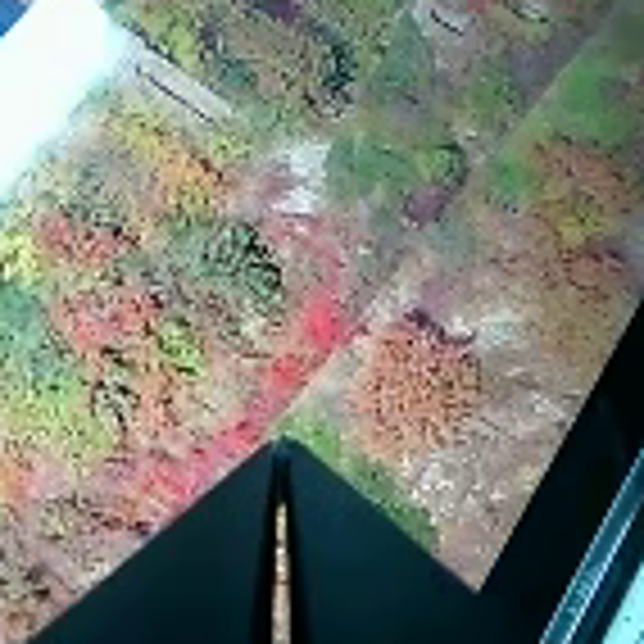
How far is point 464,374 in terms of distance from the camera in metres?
0.528

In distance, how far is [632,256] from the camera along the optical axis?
0.566 meters

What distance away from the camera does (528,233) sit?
1.821ft

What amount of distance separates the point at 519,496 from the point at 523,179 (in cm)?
16.1

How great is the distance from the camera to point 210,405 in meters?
0.495

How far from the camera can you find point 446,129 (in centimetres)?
56.0

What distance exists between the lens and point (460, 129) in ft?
1.842

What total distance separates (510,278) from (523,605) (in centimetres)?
15.7

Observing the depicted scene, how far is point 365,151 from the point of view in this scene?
546 mm

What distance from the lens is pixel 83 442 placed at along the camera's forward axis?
47.8 cm

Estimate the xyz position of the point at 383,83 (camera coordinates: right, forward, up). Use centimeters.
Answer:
(3.1, 55.8, 12.1)

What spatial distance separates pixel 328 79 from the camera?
1.810ft

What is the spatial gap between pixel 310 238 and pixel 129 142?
0.098 m

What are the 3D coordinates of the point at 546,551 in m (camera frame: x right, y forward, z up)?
(0.106, 0.524, -0.109)

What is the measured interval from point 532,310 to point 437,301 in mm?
49

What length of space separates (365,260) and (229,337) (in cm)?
7.8

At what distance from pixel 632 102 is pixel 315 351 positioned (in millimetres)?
226

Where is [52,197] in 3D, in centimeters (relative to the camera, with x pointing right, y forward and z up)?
(-12.6, 50.3, 5.8)
